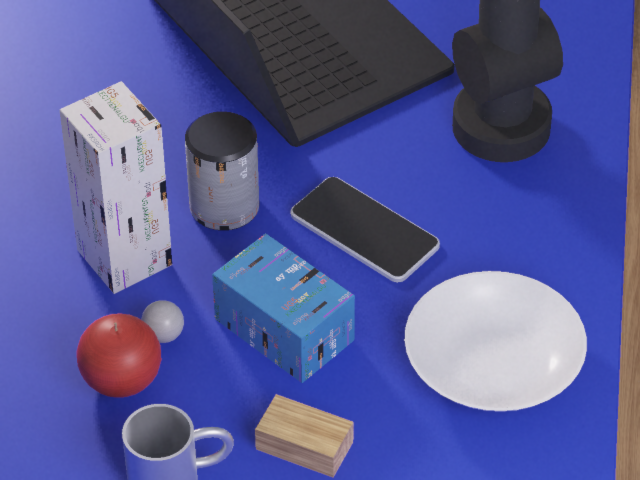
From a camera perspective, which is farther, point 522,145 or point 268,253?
point 522,145

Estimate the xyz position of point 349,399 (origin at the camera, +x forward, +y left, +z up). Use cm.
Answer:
(212.0, -2.9, -15.6)

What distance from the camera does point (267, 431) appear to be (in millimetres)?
2053

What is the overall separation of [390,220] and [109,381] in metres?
0.37

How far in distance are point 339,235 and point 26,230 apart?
12.98 inches

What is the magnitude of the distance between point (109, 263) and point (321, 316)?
0.23 metres

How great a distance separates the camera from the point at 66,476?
2.06 m

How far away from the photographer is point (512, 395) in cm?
211.8

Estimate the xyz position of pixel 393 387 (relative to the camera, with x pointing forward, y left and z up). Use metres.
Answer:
(2.130, -0.072, -0.145)

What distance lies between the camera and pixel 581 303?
7.230 feet

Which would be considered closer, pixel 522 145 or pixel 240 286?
pixel 240 286

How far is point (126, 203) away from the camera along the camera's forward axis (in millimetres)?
2135

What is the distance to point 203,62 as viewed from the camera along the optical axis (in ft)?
8.04

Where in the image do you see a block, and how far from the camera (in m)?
(304,435), 2.049 m

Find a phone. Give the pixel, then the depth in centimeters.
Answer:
(365, 229), 226.3 centimeters

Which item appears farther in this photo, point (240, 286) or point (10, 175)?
point (10, 175)

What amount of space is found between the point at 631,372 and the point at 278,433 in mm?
1325

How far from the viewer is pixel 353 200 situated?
7.520ft

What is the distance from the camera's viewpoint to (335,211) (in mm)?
2281
